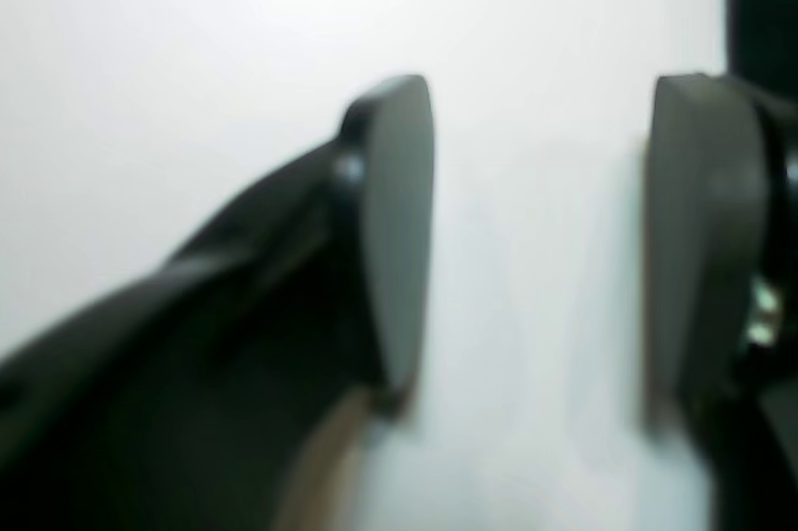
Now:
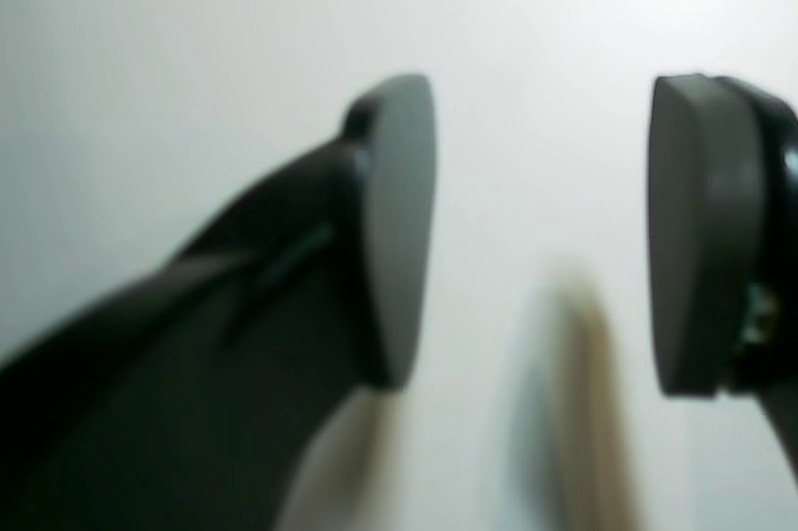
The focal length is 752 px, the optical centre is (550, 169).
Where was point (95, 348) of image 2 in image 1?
on the gripper
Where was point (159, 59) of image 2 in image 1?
out of view
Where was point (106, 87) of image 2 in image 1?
out of view
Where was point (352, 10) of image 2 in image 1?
out of view
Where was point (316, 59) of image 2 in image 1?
out of view
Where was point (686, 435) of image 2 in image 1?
out of view
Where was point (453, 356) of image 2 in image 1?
out of view
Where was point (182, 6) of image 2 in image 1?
out of view
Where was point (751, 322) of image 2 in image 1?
on the gripper
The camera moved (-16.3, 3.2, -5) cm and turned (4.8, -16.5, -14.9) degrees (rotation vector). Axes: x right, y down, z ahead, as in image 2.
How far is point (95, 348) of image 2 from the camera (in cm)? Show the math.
Same point in image 1: it moves with the camera, so can't triangulate
Depth by eye ≈ 6.0 cm
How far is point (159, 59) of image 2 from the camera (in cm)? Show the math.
Same point in image 1: out of view, so can't triangulate
Depth by eye ≈ 18.3 cm
